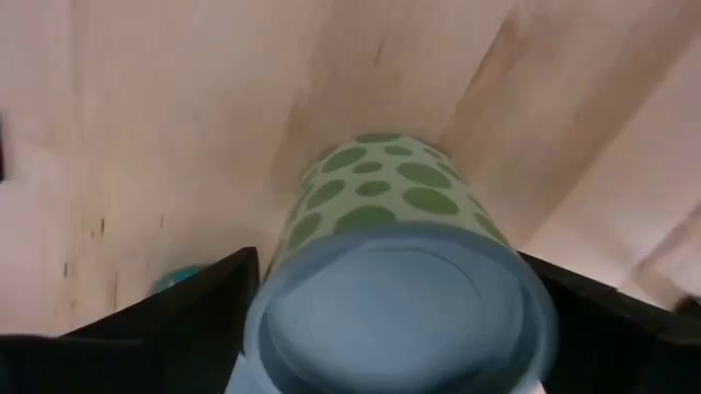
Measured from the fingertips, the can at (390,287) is 34 mm away.
